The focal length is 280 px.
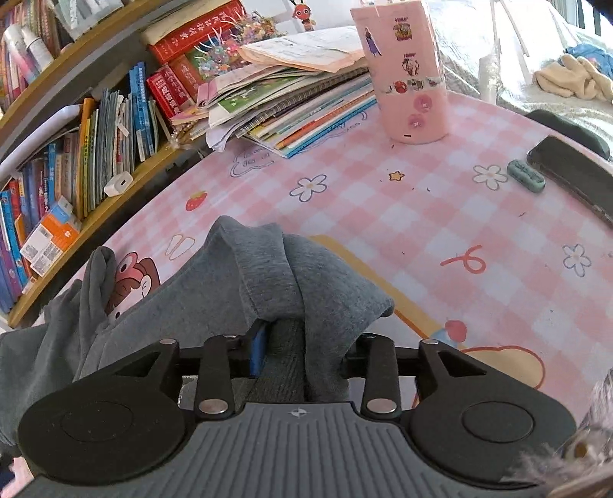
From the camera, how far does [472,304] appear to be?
0.17 meters

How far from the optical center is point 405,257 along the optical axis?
0.21 m

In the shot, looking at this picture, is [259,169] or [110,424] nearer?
[110,424]

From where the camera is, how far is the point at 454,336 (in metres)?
0.16

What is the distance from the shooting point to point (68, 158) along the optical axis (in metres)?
0.41

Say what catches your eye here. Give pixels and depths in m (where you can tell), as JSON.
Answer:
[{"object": "pink sticker-covered box", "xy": [408, 73], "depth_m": 0.219}, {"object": "bench", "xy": [441, 215], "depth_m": 0.219}, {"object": "hoodie", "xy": [268, 276]}, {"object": "green eraser", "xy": [526, 175], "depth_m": 0.192}]

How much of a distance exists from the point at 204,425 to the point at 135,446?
15 mm

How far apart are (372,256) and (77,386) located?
210 mm

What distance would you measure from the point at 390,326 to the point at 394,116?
0.724 feet

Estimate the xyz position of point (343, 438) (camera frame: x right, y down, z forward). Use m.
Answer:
(0.009, 0.035, 0.047)

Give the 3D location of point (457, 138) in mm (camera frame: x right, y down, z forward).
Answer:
(182, -132, 268)

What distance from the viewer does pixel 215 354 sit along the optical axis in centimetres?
8.1

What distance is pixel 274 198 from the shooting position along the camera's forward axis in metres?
0.32

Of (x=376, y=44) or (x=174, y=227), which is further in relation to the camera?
(x=174, y=227)

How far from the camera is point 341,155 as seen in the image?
32.4 centimetres

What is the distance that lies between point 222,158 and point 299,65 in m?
0.21

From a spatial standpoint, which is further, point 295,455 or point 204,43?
point 204,43

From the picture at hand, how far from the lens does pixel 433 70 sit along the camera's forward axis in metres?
0.21
